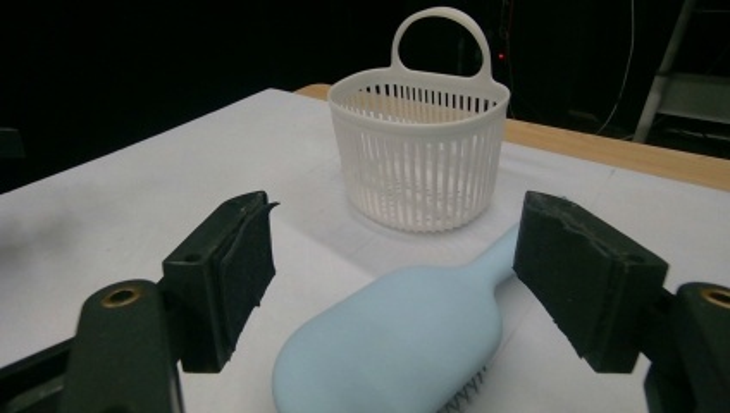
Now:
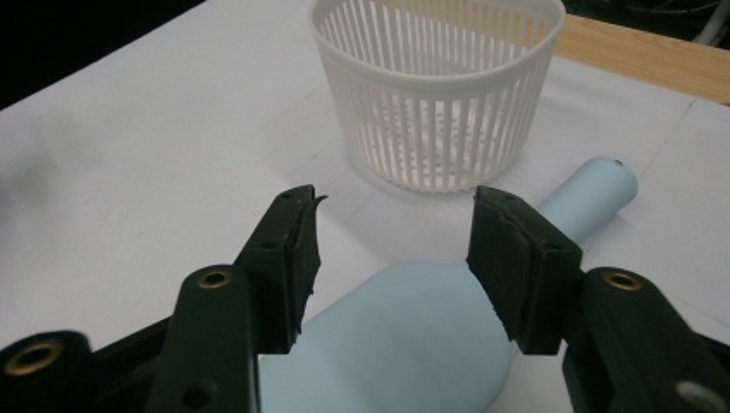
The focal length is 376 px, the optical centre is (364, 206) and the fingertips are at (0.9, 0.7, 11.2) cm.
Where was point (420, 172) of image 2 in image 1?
[413, 217]
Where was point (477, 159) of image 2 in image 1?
[457, 209]
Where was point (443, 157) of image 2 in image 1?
[430, 208]
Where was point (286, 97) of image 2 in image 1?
[294, 171]
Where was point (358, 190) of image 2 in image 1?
[360, 233]
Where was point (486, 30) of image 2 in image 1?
[455, 110]
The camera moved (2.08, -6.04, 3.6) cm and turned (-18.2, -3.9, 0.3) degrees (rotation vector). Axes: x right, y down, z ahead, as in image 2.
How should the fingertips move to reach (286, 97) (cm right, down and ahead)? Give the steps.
Match in image 1: (294, 171)
Lens distortion: small
Corrected for the turn = (294, 171) rotated by (18.2, 3.9, -0.3) degrees = (315, 44)
Shift in y = 44 - 97 = -53 px
Pixels from centre = 44 - 206 = -162 px
Depth = (focal length × move down - pixels from centre × move ahead) / shift = (376 × (-6.04) - (-162) × 3.6) / (-53) = (-2271.04 - (-583.2)) / (-53) = -1687.84 / (-53) = 31.8 cm
Right of the camera = (x - centre x) × depth / focal length = (286 - 364) × 31.8 / 376 = -6.6 cm
Down from the camera = (y - centre y) × depth / focal length = (97 - 206) × 31.8 / 376 = -9.2 cm
Offset = (right, down, depth) - fingertips = (-6.6, -9.2, 31.8) - (0.9, 0.7, 11.2) = (-7.5, -9.9, 20.6) cm
Is that point where the fingertips would close? no
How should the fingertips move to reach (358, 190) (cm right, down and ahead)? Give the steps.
Match in image 1: (360, 233)
Lens distortion: small
Corrected for the turn = (360, 233) rotated by (18.2, 3.9, -0.3) degrees = (386, 111)
Shift in y = 111 - 190 = -79 px
Pixels from centre = 111 - 206 = -95 px
Depth = (focal length × move down - pixels from centre × move ahead) / shift = (376 × (-6.04) - (-95) × 3.6) / (-79) = (-2271.04 - (-342)) / (-79) = -1929.04 / (-79) = 24.4 cm
Right of the camera = (x - centre x) × depth / focal length = (358 - 364) × 24.4 / 376 = -0.4 cm
Down from the camera = (y - centre y) × depth / focal length = (190 - 206) × 24.4 / 376 = -1.0 cm
Offset = (right, down, depth) - fingertips = (-0.4, -1.0, 24.4) - (0.9, 0.7, 11.2) = (-1.3, -1.7, 13.2) cm
Is that point where the fingertips would close? no
